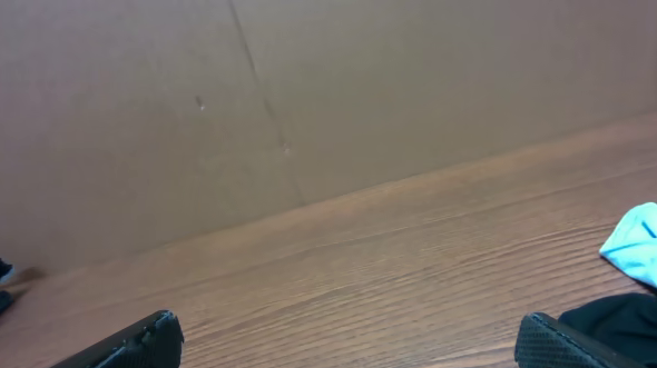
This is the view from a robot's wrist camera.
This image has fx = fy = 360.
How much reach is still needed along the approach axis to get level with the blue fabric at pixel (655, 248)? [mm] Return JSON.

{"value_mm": 195}

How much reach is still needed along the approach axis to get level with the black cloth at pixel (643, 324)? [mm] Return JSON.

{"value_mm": 130}

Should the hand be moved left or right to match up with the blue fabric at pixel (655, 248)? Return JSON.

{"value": "right"}

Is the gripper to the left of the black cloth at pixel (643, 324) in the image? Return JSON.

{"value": true}

